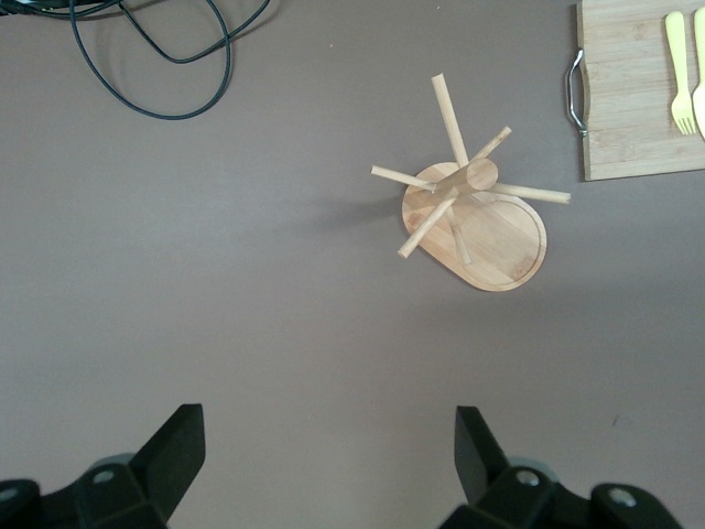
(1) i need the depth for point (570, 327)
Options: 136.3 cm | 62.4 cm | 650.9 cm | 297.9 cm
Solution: 62.4 cm
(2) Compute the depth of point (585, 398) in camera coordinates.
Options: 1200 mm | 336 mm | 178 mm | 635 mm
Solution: 635 mm
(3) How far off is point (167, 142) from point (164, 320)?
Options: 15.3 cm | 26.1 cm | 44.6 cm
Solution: 26.1 cm
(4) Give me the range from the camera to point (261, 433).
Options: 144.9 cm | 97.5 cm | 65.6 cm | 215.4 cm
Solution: 65.6 cm
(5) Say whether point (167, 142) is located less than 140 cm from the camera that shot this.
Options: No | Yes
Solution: Yes
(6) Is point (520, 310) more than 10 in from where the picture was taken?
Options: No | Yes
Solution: Yes
